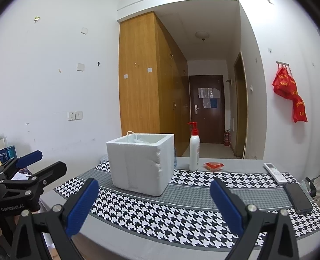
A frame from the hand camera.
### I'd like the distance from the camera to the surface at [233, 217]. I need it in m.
0.06 m.

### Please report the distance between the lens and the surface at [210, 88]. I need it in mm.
3641 mm.

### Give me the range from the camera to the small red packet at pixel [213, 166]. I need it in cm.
51 cm.

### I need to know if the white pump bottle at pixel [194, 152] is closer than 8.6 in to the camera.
No.

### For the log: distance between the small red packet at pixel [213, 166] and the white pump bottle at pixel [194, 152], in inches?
4 in.

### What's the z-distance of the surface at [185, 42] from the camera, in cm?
252 cm.

